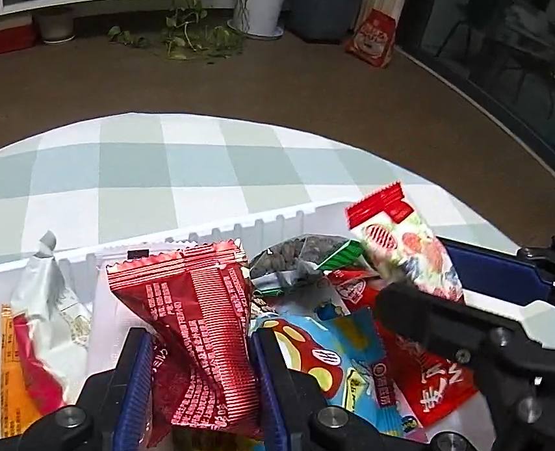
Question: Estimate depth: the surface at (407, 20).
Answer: 8.2 feet

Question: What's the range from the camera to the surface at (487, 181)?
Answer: 5.2 feet

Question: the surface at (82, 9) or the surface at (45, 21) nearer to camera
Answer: the surface at (45, 21)

